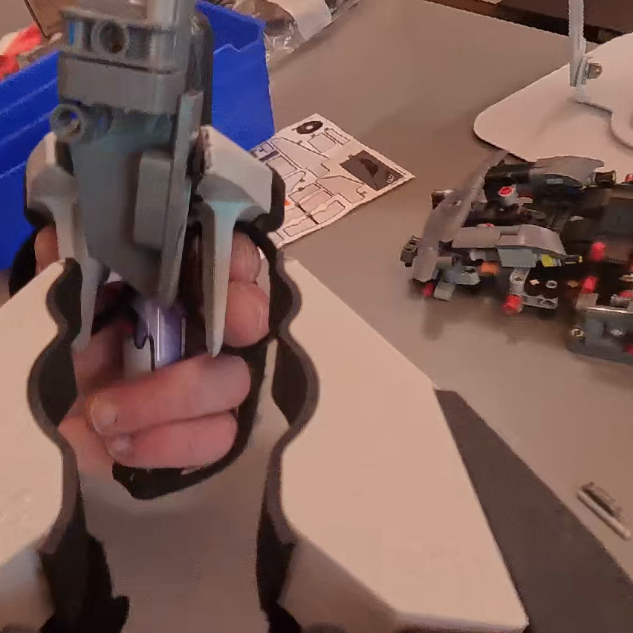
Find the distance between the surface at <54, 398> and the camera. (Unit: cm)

9.2

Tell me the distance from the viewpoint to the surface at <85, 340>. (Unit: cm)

18.2

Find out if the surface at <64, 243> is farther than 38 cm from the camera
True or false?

false

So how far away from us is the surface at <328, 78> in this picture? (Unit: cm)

61.6

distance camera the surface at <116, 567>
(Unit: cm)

30.3

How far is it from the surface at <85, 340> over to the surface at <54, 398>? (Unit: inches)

3.7

